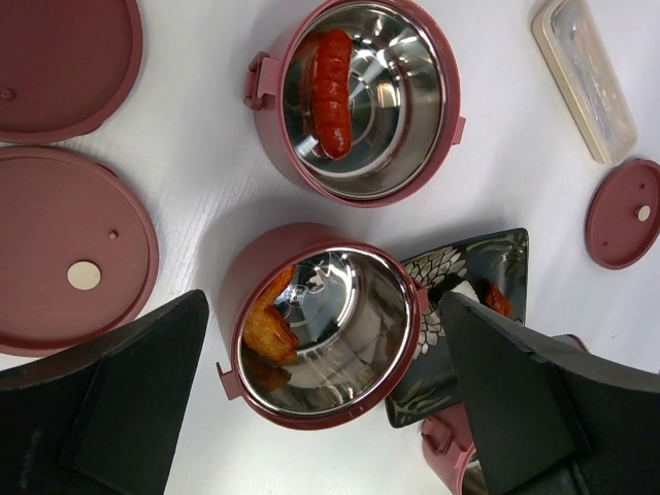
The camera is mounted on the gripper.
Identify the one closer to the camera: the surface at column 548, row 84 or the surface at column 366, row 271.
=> the surface at column 366, row 271
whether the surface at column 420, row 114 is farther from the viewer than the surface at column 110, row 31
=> yep
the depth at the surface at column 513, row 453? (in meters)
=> 0.095 m
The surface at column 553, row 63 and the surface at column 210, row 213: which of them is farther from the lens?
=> the surface at column 553, row 63
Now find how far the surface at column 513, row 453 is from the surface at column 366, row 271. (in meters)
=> 0.243 m
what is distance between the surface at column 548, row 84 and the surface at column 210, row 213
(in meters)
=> 0.368 m
